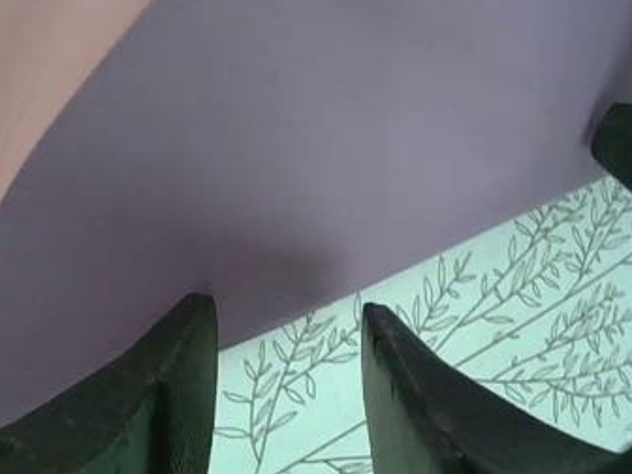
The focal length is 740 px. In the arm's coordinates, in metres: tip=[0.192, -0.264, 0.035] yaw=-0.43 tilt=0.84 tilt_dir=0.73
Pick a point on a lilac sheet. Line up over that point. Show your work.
Lilac sheet: pixel (439, 51)
Going straight down, the gripper lands at: (246, 291)
Error right in the picture ≈ 0.041 m
Error up in the picture ≈ 0.055 m
Picture right, in the arm's axes = (cos(yaw), sin(yaw)) = (cos(-0.43), sin(-0.43)) = (0.909, -0.417)
Picture up, in the arm's axes = (-sin(yaw), cos(yaw)) = (0.417, 0.909)
Move = error right × picture right + error up × picture up = 0.041 × (0.909, -0.417) + 0.055 × (0.417, 0.909) = (0.060, 0.033) m
New position = tip + move = (0.192, -0.264) + (0.060, 0.033) = (0.252, -0.231) m
Distance to move = √(0.060² + 0.033²) = 0.068 m
Already lined up (within 0.02 m)? 0.068 ≥ 0.02, so no
